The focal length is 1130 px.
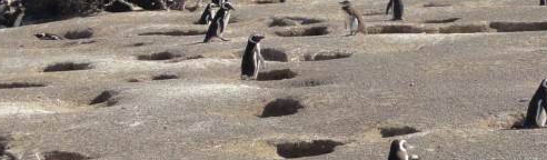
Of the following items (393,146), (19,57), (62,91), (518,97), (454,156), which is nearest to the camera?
(393,146)

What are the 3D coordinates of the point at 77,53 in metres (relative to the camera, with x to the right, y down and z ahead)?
(-3.55, -0.48, 21.04)

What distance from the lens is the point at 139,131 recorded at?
43.8 ft

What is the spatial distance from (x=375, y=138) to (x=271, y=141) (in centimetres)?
113

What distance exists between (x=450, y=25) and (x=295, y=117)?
8.42m

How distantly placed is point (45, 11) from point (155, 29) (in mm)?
5646

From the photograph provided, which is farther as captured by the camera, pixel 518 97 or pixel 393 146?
pixel 518 97

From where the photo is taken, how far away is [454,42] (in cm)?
1912

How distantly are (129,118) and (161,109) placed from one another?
1.93 feet

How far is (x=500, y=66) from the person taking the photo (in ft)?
53.7

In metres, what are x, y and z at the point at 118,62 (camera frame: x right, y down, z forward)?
(-2.59, -0.29, 19.35)

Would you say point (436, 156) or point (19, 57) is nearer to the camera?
point (436, 156)

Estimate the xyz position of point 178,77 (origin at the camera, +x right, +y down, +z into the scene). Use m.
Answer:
(-1.43, -0.04, 17.34)

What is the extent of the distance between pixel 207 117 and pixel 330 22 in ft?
29.9

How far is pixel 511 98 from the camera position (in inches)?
536

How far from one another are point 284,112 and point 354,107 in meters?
1.14

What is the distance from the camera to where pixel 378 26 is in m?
21.8

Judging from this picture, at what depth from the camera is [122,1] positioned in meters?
27.7

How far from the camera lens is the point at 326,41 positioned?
1993 cm

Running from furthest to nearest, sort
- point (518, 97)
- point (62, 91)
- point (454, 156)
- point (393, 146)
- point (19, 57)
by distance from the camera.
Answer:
point (19, 57)
point (62, 91)
point (518, 97)
point (454, 156)
point (393, 146)

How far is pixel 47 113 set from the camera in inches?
580

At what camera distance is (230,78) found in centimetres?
1701
